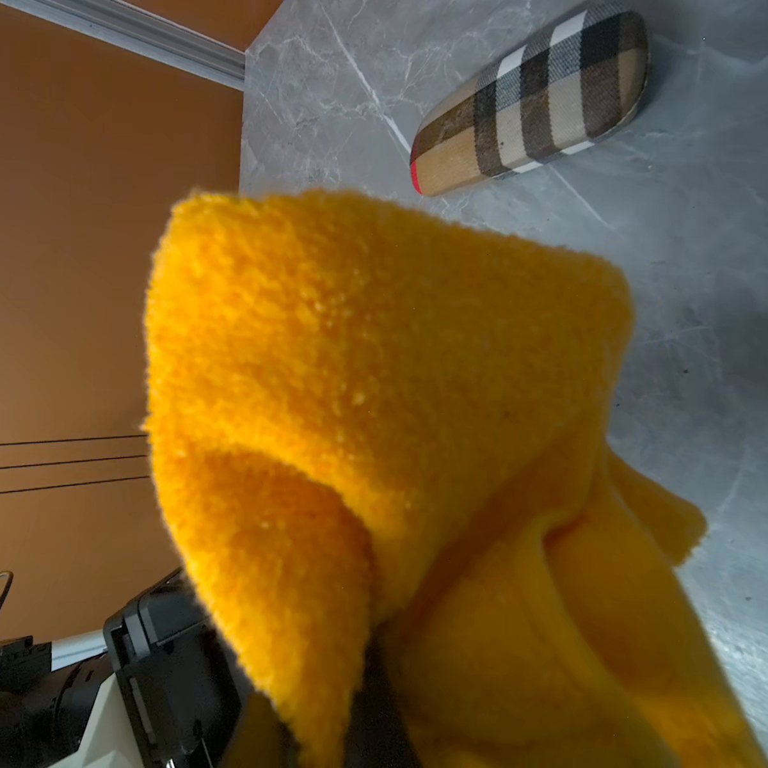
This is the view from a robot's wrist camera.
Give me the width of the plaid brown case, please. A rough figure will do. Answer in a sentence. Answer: Edge to edge, the plaid brown case spans 66 millimetres.
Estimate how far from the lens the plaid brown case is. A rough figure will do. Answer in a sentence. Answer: The distance between the camera and the plaid brown case comes out to 234 millimetres.
